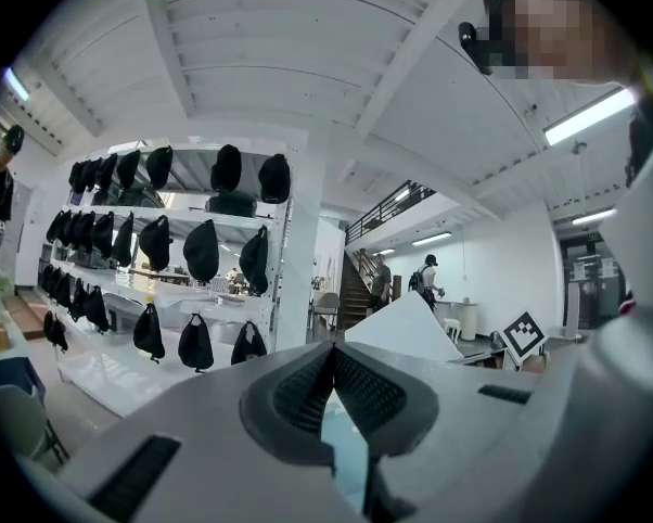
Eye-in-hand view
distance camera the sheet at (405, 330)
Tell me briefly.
Somewhere near 0.33 meters.
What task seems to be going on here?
Unclear; the gripper isn't visibly handling anything
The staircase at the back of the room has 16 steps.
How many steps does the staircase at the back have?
16 steps
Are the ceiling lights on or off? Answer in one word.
On
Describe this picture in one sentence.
A wide-angle view past a dark gripper shows a bright white room with rows of black items hanging on a rack, a staircase, and a few people.
